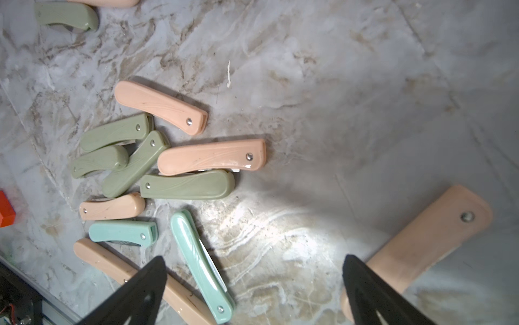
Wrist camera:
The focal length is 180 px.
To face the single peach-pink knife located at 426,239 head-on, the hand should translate 9.5 centimeters to the right and 0.6 centimeters up.
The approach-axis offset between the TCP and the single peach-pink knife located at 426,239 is 1.1 centimeters.
